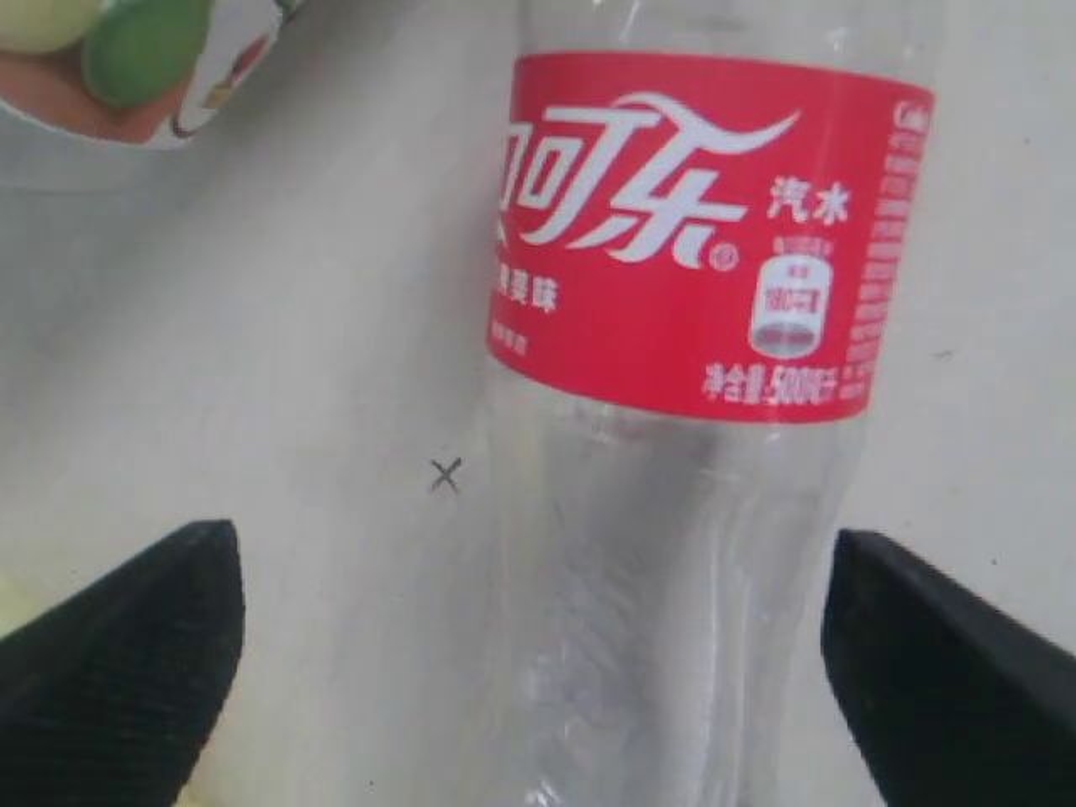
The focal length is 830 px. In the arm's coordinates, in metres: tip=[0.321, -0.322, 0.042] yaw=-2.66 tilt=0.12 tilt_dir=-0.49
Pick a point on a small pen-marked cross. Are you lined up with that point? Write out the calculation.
Small pen-marked cross: pixel (446, 476)
Spot straight below the gripper: (560, 447)
Error right in the image ≈ -0.024 m
Error up in the image ≈ -0.008 m
Image right, in the arm's axes = (cos(yaw), sin(yaw)) = (cos(-2.66), sin(-2.66)) = (-0.886, -0.463)
Image up, in the arm's axes = (-sin(yaw), cos(yaw)) = (0.463, -0.886)
Move = error right * image right + error up * image up = -0.024 * (-0.886, -0.463) + (-0.008) * (0.463, -0.886) = (0.018, 0.018) m
Target = tip + move = (0.321, -0.322) + (0.018, 0.018) = (0.339, -0.304) m
Distance to move = sqrt(0.018^2 + 0.018^2) = 0.025 m
Lined up (within 0.02 m)? 0.025 >= 0.02, so no
